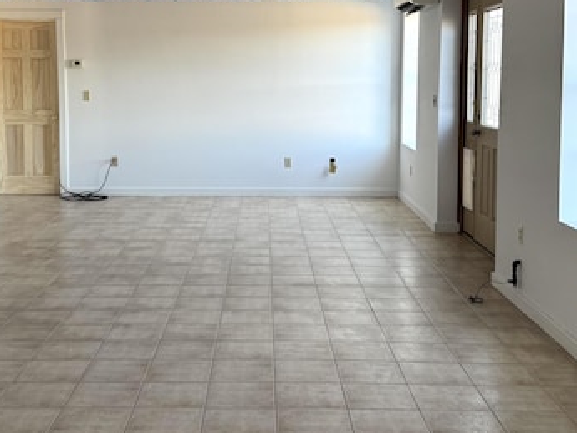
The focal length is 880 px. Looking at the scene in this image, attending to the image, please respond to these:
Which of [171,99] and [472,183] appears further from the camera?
[171,99]

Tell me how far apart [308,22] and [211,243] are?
3520mm

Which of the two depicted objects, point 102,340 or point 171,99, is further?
point 171,99

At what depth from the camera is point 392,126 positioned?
383 inches

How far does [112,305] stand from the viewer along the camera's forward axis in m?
5.12

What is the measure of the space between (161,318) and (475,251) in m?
2.86

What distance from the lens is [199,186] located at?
9862 mm

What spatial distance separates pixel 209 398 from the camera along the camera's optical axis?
3.62 metres

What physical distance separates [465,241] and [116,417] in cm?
431

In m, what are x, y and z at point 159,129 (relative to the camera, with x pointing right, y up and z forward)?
(-1.44, 0.97, 9.77)

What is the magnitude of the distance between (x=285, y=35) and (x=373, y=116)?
131 cm

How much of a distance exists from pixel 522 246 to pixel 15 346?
2.84 m

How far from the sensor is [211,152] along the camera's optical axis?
983cm

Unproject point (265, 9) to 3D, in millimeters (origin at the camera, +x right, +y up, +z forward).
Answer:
(-256, 2260, 9549)

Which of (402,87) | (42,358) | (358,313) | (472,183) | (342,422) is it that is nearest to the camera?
(342,422)

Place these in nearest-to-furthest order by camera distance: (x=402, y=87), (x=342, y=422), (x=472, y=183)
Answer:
(x=342, y=422) < (x=472, y=183) < (x=402, y=87)

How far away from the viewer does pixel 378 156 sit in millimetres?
9769

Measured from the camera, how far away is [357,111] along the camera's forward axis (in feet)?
31.9

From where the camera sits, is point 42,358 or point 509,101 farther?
point 509,101

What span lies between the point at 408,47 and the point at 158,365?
243 inches

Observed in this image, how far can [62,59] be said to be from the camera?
9.53 m

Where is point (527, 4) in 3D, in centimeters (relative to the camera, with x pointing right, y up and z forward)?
(134, 119, 495)

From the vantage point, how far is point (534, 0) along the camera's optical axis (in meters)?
4.82
